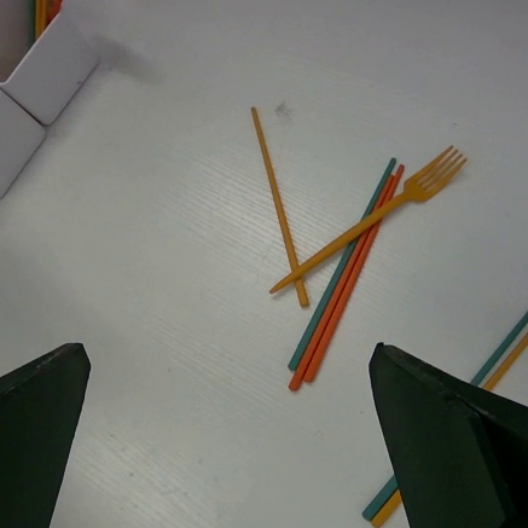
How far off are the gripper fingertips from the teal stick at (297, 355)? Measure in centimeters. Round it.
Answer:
22
